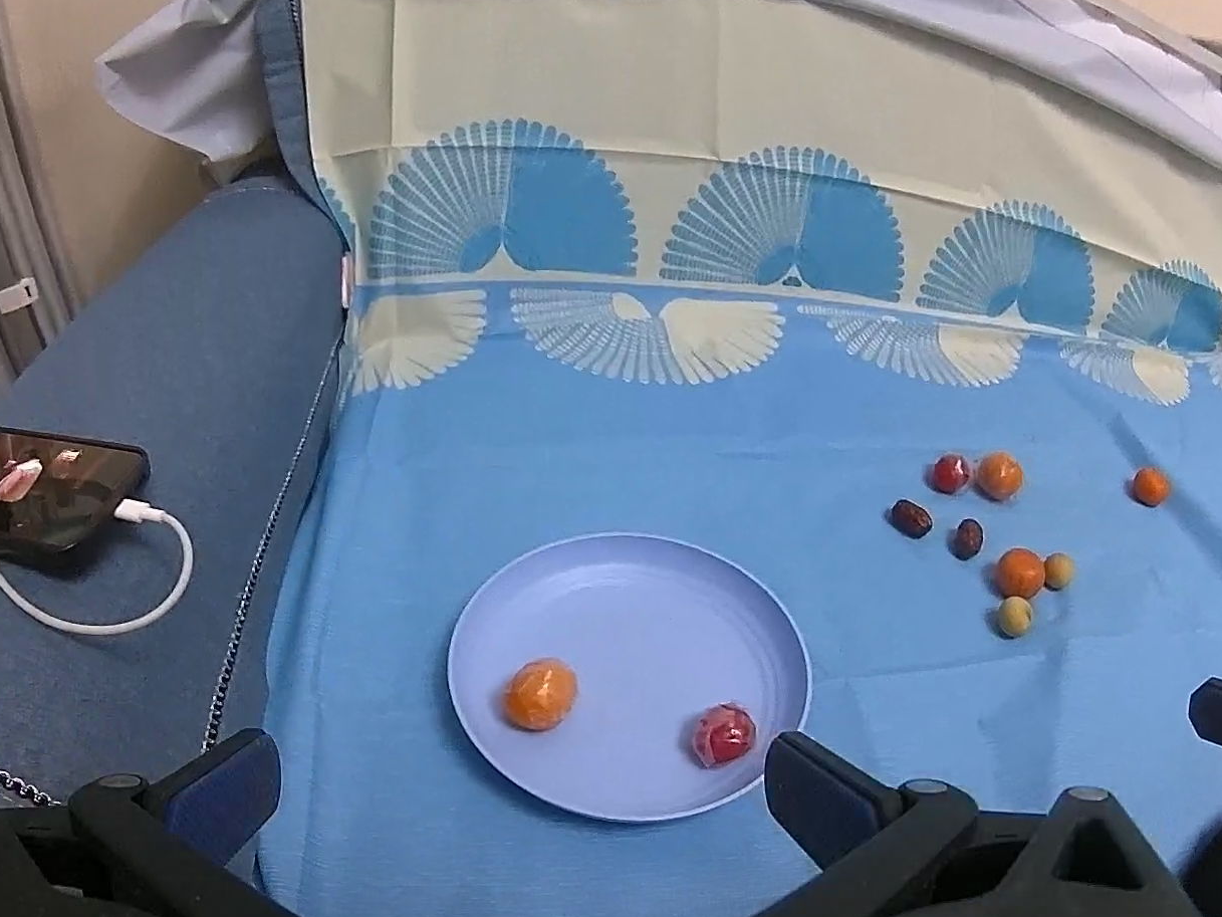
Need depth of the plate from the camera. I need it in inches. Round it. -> 17
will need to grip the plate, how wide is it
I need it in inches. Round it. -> 8
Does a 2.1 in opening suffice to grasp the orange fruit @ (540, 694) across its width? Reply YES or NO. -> YES
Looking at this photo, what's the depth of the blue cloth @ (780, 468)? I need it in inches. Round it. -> 22
